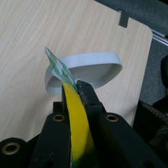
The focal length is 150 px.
[request] Estimate, in the real 3D scene, the distance from the yellow snack packet near (78,129) to the white bowl near (96,69).
[reply] 3.9 inches
[request] Which is nearer to the camera, would you say: the yellow snack packet near (78,129) or the white bowl near (96,69)?
[reply] The yellow snack packet
[request] Compute the depth of the spot at pixel (108,97) in camera coordinates.
[reply] 12.9 inches
